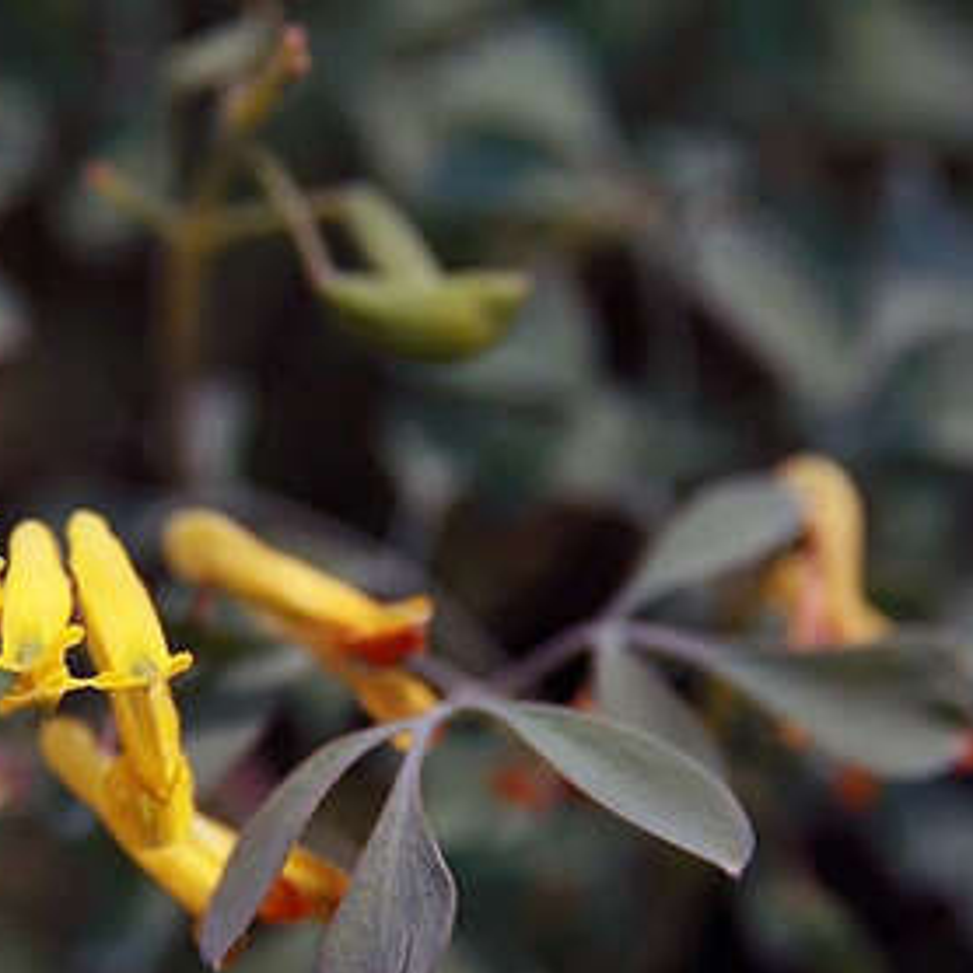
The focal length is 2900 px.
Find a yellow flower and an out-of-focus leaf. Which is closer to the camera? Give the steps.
Yellow flower: pixel (134, 677), depth ≈ 13.6 cm
Out-of-focus leaf: pixel (862, 698), depth ≈ 16.2 cm
Comparison: 13.6 < 16.2
Closer: yellow flower
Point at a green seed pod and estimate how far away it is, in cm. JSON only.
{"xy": [428, 313], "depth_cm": 15.6}
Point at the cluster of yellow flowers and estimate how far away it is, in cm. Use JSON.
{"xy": [124, 666], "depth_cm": 13.7}
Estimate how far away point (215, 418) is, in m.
0.19
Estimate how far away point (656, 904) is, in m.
0.20
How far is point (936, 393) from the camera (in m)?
0.20
